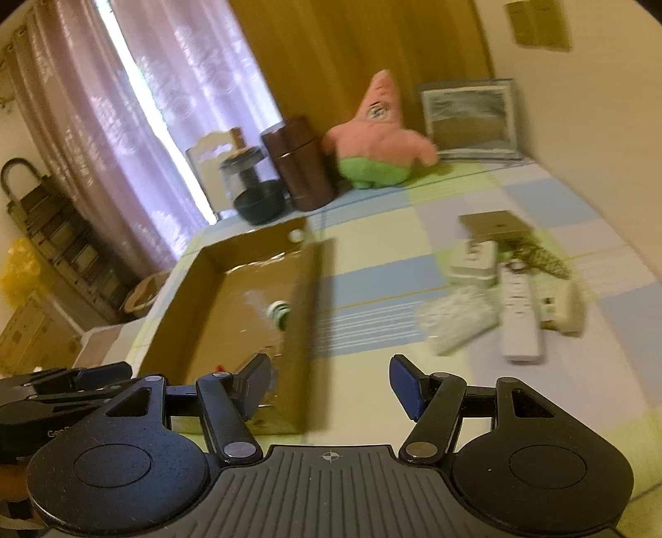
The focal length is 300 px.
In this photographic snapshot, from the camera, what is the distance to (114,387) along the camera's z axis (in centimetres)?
15.7

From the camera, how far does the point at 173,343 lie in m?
0.411

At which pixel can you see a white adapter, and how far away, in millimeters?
(474, 262), 333 millimeters

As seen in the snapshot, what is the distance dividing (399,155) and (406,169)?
3.4cm

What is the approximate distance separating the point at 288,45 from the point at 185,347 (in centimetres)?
61.5

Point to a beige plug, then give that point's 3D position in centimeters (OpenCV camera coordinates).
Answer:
(564, 304), at (22.0, 1.8, 22.9)

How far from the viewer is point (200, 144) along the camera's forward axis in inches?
49.11

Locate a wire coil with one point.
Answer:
(542, 252)

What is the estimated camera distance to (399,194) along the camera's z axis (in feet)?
1.862

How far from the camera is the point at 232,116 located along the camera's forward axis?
1330 millimetres

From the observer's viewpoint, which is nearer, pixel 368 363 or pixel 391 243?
pixel 368 363

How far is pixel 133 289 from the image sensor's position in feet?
6.618

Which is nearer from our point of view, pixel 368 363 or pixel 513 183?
pixel 368 363

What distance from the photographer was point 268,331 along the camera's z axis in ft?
1.350

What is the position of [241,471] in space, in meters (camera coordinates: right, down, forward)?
(-0.017, 0.035, 0.049)

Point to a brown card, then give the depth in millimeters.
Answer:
(494, 223), 374 millimeters

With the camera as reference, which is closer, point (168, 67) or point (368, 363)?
point (368, 363)

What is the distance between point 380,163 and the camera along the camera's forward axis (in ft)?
1.798

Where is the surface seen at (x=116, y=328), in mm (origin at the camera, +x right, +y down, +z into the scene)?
(-970, 196, 1153)

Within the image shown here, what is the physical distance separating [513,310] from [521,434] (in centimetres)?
26.5

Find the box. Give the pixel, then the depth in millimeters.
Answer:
(248, 306), 469 millimeters

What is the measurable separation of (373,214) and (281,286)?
0.213m

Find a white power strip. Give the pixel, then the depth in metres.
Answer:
(519, 318), 0.267 metres
